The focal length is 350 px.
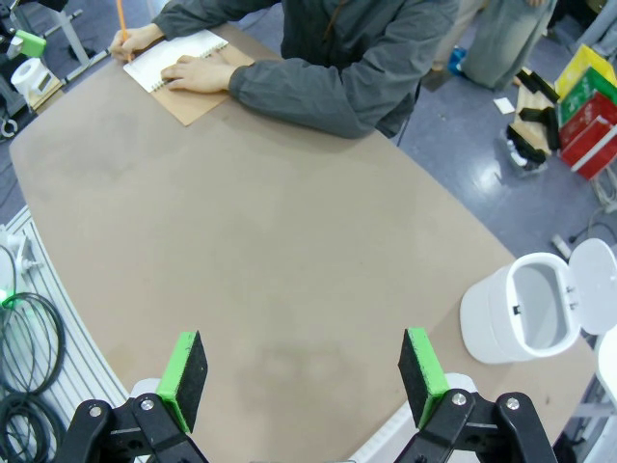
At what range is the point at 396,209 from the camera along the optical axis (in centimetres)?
55.2

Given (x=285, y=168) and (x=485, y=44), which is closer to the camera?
(x=285, y=168)

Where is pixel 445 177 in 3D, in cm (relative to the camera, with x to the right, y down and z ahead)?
(68.1, -31.2, 164.4)

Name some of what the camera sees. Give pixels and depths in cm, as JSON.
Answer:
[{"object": "notebook", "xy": [178, 60], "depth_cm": 61.6}]

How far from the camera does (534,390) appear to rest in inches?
17.75

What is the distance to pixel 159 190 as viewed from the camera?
0.546 metres

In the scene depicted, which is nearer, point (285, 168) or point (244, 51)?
point (285, 168)

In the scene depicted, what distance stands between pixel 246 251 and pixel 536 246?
1.623m

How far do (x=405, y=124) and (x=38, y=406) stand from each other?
6.149 ft

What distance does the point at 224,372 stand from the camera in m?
0.451

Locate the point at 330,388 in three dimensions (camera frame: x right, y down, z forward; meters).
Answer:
(0.028, 0.203, 0.450)

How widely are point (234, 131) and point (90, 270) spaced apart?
0.344 m

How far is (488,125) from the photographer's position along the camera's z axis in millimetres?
1796

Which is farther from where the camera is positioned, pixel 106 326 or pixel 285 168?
pixel 285 168

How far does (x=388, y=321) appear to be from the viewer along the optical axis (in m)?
0.487

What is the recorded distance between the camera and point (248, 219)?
1.751ft

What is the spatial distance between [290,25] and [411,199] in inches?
19.15

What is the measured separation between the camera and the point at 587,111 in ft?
4.900
